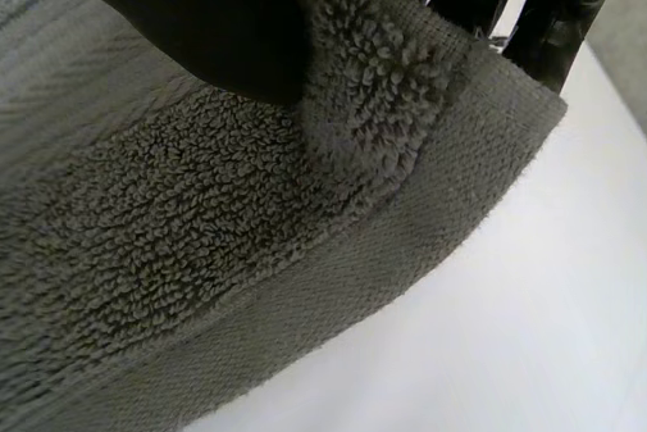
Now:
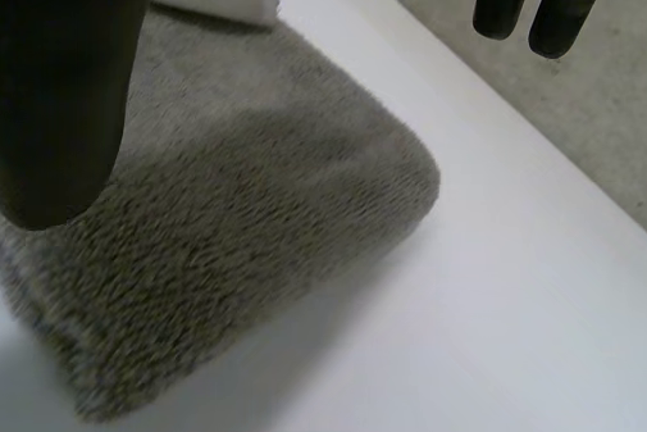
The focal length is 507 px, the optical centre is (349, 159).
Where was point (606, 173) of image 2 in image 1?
[625, 72]
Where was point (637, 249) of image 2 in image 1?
[623, 151]
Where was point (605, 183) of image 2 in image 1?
[621, 83]
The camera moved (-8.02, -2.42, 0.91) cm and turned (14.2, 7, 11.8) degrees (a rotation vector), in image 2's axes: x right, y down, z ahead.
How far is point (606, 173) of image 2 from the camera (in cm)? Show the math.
Match in image 1: (625, 72)
Lens distortion: small
Corrected for the turn = (625, 72) rotated by (-14.2, -7, -11.8) degrees = (535, 155)
Disparity in x = 535 - 606 = -71 px
Pixels from centre = 535 - 349 = 186 px
Depth = (focal length × move right - pixels from centre × move ahead) / disparity = (507 × (-8.02) - 186 × 0.91) / (-71) = (-4066.14 - 169.26) / (-71) = -4235.4 / (-71) = 59.7 cm
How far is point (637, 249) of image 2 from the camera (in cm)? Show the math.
Match in image 1: (623, 151)
Lens distortion: small
Corrected for the turn = (623, 151) rotated by (-14.2, -7, -11.8) degrees = (556, 227)
Disparity in x = 556 - 637 = -81 px
Pixels from centre = 556 - 349 = 207 px
Depth = (focal length × move right - pixels from centre × move ahead) / disparity = (507 × (-8.02) - 207 × 0.91) / (-81) = (-4066.14 - 188.37) / (-81) = -4254.51 / (-81) = 52.5 cm
